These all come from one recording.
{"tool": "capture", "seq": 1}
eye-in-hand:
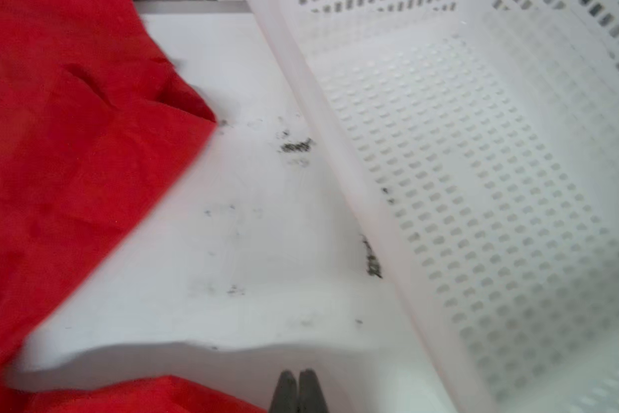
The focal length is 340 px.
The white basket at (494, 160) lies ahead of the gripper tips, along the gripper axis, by 0.196 metres.
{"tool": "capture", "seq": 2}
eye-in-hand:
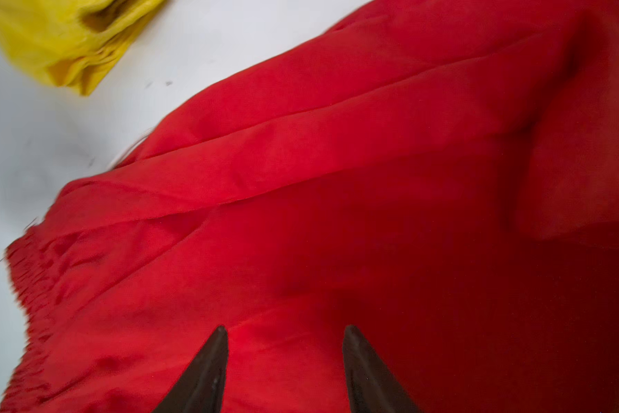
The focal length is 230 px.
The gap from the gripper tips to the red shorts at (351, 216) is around 0.088 metres.
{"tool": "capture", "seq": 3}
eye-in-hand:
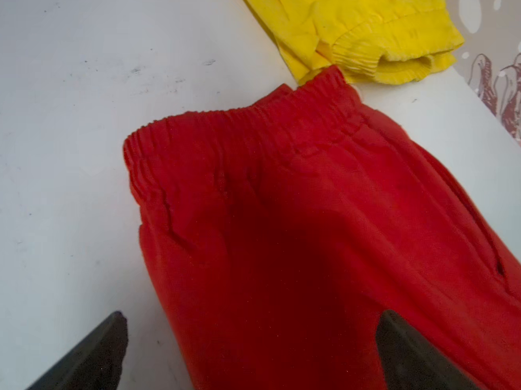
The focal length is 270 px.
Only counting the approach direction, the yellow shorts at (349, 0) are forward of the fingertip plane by 0.253 metres.
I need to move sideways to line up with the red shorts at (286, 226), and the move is 0.019 metres to the right.
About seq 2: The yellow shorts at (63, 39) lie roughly 0.349 metres from the fingertips.
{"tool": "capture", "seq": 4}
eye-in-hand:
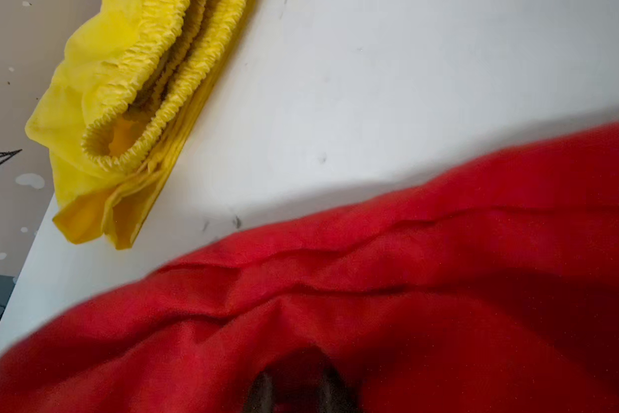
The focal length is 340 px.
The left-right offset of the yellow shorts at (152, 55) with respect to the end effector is 0.073 metres to the left.
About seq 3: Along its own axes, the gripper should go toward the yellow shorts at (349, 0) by 0.100 metres to the right and 0.112 metres up.
